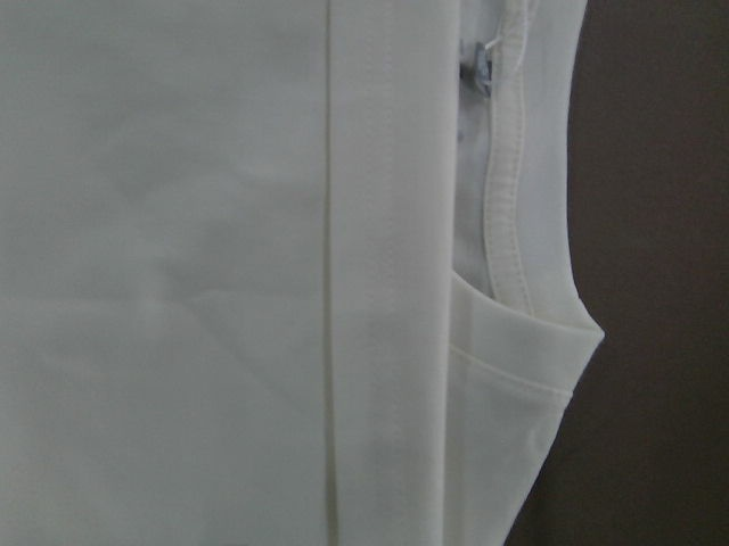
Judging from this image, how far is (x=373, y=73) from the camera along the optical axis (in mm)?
170

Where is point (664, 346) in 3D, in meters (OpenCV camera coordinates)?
(0.102, 0.026, 0.180)

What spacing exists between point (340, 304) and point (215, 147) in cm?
6.3

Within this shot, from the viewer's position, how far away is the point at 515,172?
17.6 centimetres

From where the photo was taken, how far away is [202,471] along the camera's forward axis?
16.0cm

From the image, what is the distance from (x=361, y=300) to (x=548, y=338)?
0.207 feet

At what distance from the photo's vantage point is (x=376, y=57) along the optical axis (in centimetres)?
17.0

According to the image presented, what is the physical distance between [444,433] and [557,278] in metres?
0.064

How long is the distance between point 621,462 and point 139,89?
0.648ft

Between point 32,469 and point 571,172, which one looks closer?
point 32,469

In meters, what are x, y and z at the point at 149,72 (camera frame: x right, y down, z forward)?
(-0.068, -0.062, 0.165)

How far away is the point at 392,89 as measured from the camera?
170 millimetres

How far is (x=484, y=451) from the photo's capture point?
0.170m

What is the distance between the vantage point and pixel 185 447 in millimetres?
160

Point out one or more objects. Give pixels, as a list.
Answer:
- stitched band [375,284]

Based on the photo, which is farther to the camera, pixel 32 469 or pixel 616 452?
pixel 616 452

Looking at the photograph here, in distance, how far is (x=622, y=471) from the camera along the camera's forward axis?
6.92 inches
